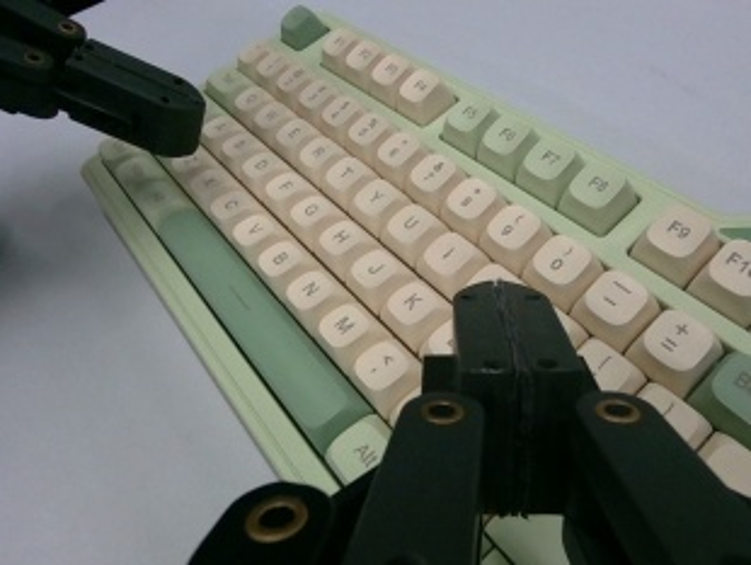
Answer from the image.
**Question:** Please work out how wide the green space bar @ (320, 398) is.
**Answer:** 1.7 centimeters

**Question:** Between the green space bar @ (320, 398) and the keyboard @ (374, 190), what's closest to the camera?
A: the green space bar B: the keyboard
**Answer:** A

